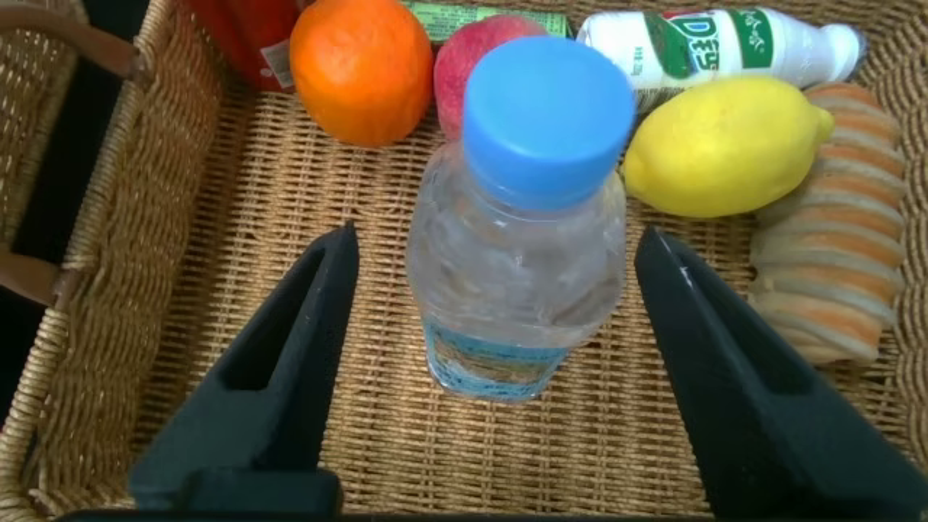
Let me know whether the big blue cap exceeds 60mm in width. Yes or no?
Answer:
No
